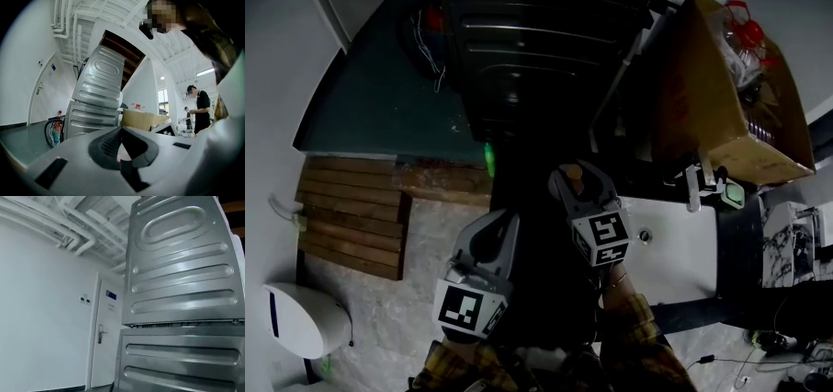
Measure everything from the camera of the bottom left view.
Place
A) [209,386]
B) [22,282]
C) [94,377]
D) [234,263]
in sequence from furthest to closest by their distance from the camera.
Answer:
[94,377], [22,282], [234,263], [209,386]

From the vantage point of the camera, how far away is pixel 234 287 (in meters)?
0.34

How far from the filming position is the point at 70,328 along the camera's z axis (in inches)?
71.14

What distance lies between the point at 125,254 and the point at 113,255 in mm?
270

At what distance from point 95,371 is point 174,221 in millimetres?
2174

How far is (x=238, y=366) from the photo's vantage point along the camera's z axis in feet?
0.82

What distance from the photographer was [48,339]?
5.015 feet

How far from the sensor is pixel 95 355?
1.96 m

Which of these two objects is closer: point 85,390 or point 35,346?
point 35,346

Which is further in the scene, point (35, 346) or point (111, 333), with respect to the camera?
point (111, 333)

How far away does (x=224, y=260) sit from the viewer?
39.1cm

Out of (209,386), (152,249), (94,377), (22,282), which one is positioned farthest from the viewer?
(94,377)

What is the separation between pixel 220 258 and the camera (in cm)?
40.1

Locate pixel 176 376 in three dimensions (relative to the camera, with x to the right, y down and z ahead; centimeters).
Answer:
(17.9, 25.2, 34.1)

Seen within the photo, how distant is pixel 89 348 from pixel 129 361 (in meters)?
1.66

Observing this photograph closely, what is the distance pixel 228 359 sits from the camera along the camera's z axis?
0.28 metres

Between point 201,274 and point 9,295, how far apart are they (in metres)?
1.86

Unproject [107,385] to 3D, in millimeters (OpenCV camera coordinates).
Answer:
(-275, 1621, 1970)

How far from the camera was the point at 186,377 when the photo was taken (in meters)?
0.32

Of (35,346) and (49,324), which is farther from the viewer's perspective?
(49,324)

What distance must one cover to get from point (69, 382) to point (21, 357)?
77.3 centimetres

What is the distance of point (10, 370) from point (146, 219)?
1.90 m

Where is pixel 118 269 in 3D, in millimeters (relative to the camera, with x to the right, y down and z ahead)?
(-78, -486, 2747)
